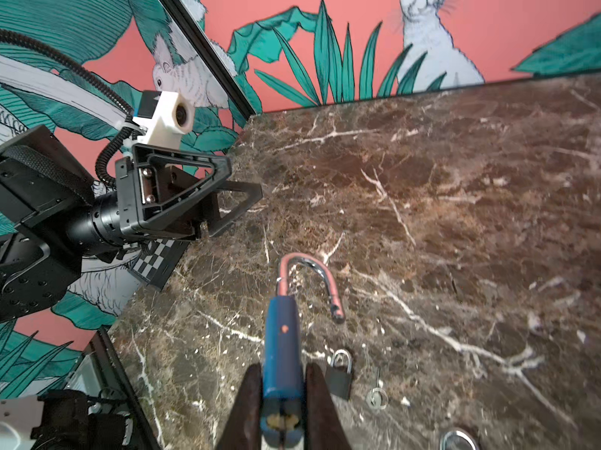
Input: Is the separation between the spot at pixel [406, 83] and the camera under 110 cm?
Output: Yes.
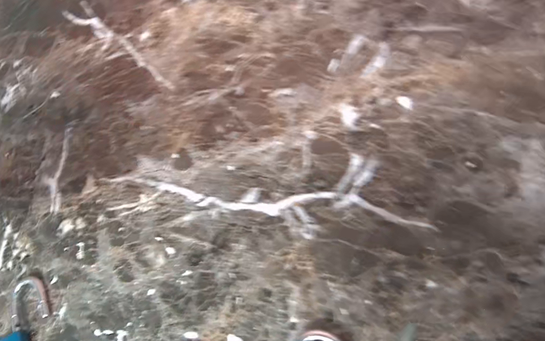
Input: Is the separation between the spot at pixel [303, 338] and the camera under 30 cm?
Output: Yes.
